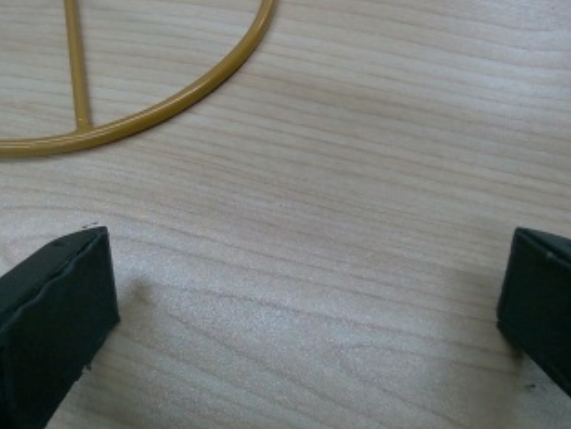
Where along the depth axis is the surface at (72,141), counting from the camera? I need it in centimetres. Answer in JSON.
Answer:
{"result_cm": 11.0}
Work out how far the surface at (228,31) is from the surface at (199,417). I need it in centimetres. Answer in JSON.
Answer:
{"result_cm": 12.0}
What's the distance from my viewpoint to the surface at (464,103)? I need it in centimetres. Answer in JSON.
Answer:
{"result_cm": 12.5}
Guess how far the surface at (90,371) is from the lens. I need it in centimetres. Answer in JSON.
Answer:
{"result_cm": 8.7}
What depth does the camera see the surface at (451,342) at? I need it in centimetres. Answer in JSON.
Answer:
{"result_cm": 9.3}
How much distance lies between the surface at (90,371) and the surface at (464,103), point to point? I need it in centimetres. Answer in JSON.
Answer:
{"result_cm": 12.7}
How much farther from the viewer is the surface at (228,31) than the surface at (199,417)? I need it in centimetres. Answer in JSON.
Answer:
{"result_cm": 5.3}
Can you tell how far the surface at (166,384) is from the camera? I need it in centimetres. Answer in JSON.
Answer:
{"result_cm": 8.7}
